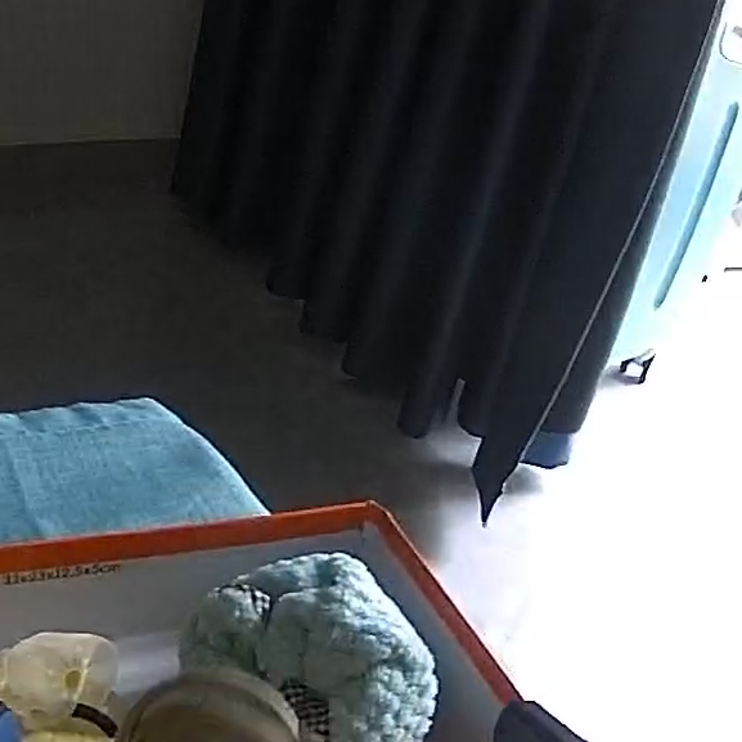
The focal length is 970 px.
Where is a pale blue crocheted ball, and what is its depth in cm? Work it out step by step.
Location: (327, 650)
Opposite edges: (230, 581), (427, 734)
Size in pixels = √((427 − 230)² + (734 − 581)²) = 249 px
True size ≈ 7.4 cm
Depth = focal length × true size ÷ size in pixels = 970 × 7.4 ÷ 249 = 28.8 cm
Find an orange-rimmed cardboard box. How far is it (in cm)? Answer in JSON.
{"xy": [57, 549], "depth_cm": 28.8}
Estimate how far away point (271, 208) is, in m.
1.393
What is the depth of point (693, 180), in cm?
110.5
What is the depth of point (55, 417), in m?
0.413
